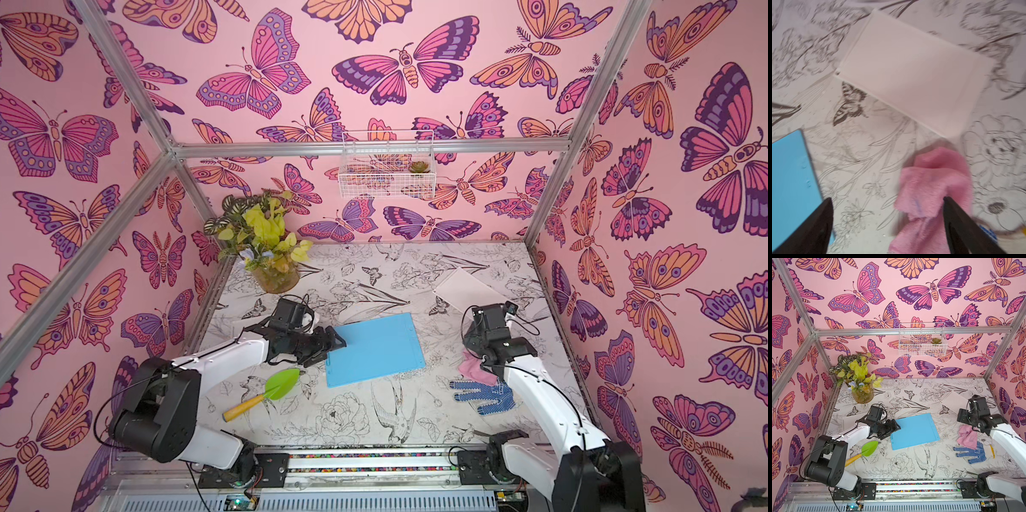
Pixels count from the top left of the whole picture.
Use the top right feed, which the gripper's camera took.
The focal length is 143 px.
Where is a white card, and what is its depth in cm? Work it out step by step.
Location: (912, 81)
Endpoints: (853, 39), (976, 103)
Span in pixels = sqrt((976 - 853)**2 + (103 - 39)**2) = 139 px
Actual span ~ 25.7 cm
Depth = focal length * actual span / span in pixels = 143 * 25.7 / 139 = 26.4 cm
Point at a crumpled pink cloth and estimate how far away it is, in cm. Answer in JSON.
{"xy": [927, 187], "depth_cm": 18.1}
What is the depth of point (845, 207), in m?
0.236
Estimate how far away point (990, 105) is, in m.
0.237
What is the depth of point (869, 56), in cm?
27.9
